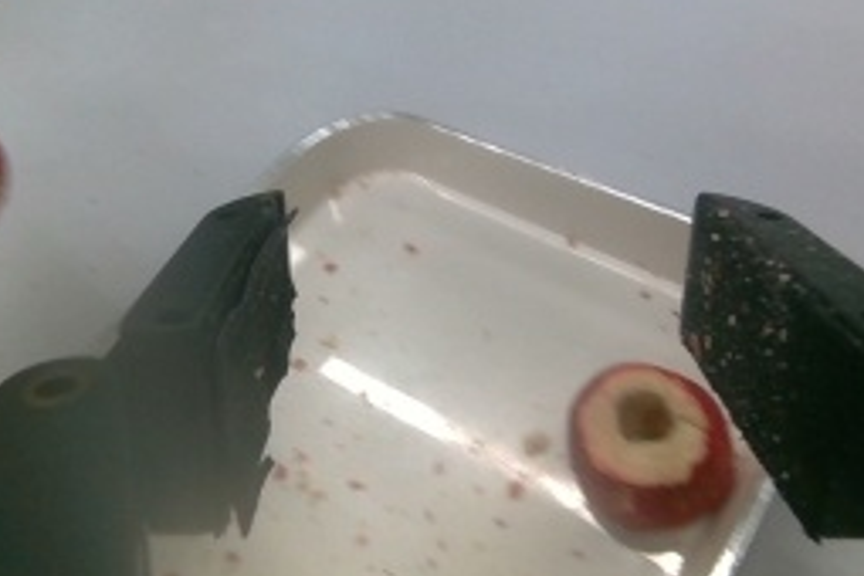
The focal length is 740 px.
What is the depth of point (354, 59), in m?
0.277
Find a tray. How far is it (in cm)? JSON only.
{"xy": [489, 276], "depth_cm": 18.9}
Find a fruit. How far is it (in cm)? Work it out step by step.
Location: (648, 445)
Opposite edges: (652, 367), (652, 530)
Apparent span = 530 - 367 = 163 px
Physical span ~ 2.9 cm
Depth = focal length * physical span / apparent span = 740 * 2.9 / 163 = 13.2 cm
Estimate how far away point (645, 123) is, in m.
0.212
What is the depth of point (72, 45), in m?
0.355
